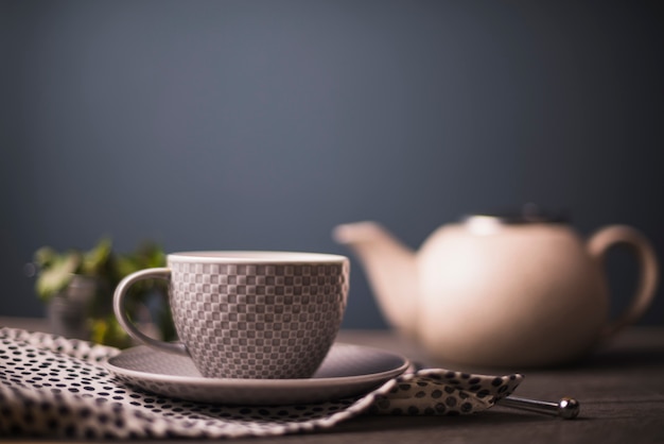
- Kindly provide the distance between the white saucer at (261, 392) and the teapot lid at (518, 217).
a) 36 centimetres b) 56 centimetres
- a
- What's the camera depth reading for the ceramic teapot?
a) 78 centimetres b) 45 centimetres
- a
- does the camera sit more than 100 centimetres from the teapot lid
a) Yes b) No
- b
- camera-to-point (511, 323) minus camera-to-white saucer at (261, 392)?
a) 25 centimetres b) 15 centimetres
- a
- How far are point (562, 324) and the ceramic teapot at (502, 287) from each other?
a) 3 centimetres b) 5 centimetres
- b
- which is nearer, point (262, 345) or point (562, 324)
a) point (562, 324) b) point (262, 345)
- b
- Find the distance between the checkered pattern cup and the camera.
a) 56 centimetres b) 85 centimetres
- a
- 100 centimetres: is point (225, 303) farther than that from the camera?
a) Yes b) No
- b
